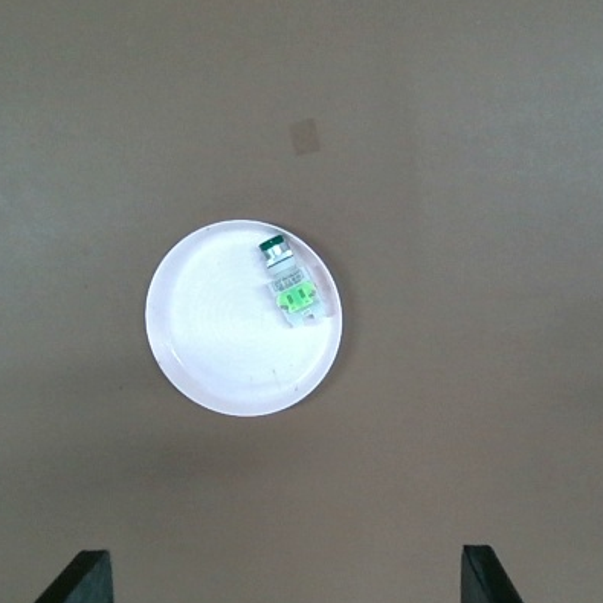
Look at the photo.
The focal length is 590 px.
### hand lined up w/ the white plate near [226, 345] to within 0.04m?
No.

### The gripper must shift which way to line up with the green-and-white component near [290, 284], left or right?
Left.

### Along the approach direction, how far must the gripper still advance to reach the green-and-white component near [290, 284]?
37.6cm.

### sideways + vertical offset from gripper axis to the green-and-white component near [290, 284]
2.4cm to the left; 7.6cm up.

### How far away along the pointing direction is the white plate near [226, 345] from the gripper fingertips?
40.9cm.

